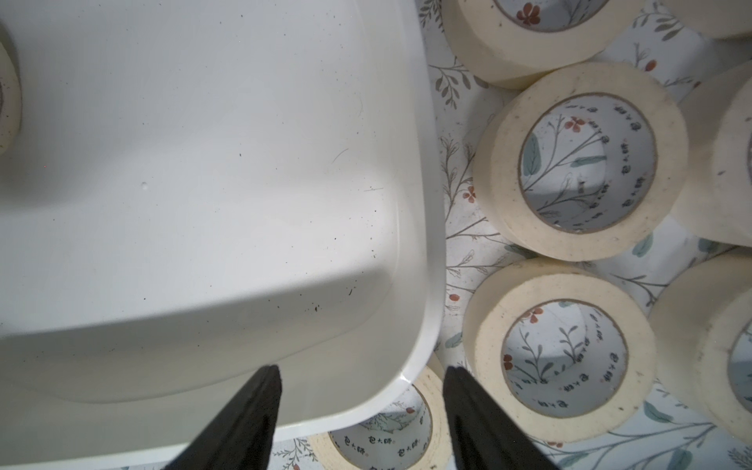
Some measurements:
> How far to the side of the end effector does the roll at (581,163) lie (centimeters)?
right: 16.2 cm
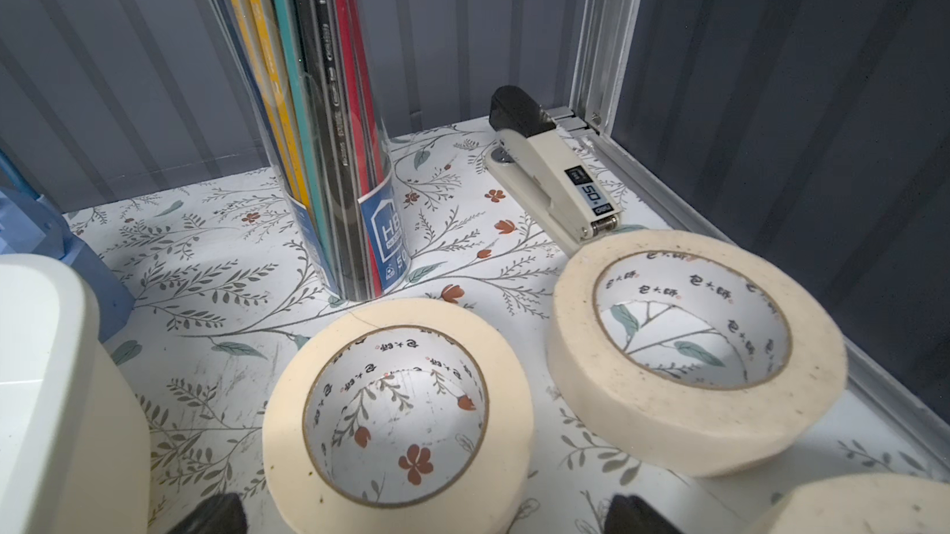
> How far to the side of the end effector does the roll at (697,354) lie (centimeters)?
right: 14.3 cm
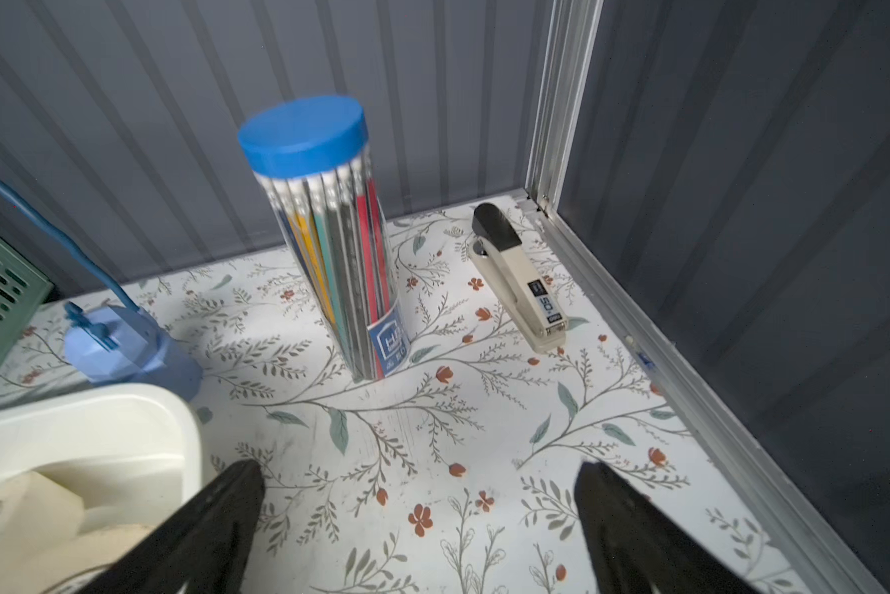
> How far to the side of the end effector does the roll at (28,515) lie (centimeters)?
left: 23.5 cm
